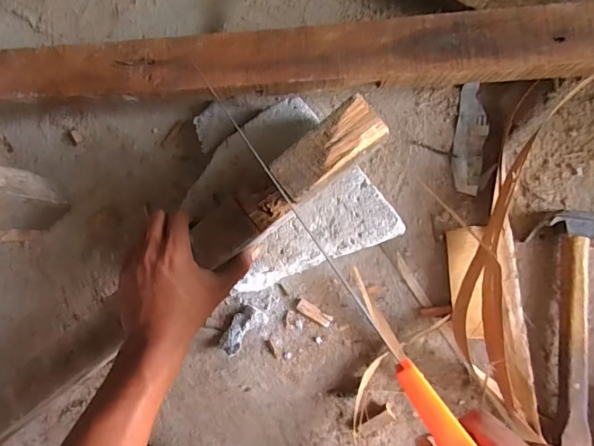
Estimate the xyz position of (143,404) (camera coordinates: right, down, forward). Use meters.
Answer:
(-0.115, 0.136, 0.301)

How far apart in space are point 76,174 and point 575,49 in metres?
0.57

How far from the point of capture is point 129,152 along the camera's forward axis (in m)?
0.51

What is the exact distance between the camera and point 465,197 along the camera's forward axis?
51.0 centimetres

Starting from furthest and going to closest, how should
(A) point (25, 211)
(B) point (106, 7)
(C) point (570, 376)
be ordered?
1. (B) point (106, 7)
2. (C) point (570, 376)
3. (A) point (25, 211)

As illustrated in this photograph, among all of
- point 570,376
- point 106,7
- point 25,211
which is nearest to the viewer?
point 25,211

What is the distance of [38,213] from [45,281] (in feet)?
0.34

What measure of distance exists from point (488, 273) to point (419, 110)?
19.8 centimetres

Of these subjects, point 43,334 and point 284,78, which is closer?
point 284,78

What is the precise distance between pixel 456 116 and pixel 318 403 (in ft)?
1.21

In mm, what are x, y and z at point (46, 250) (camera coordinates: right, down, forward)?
(-328, 37, 506)

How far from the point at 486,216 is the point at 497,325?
0.392 feet

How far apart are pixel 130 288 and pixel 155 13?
37.7cm

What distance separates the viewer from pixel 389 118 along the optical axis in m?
0.51

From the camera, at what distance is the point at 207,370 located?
0.49 meters

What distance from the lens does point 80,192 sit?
51.1cm

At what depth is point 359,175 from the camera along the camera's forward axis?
1.460ft

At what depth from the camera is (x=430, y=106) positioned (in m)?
0.51

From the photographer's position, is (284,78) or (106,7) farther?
(106,7)

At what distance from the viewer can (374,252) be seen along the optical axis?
1.649ft

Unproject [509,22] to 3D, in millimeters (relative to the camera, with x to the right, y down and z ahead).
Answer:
(205, -197, 437)

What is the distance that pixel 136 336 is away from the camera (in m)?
0.34

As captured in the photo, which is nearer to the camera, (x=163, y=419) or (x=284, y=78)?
(x=284, y=78)
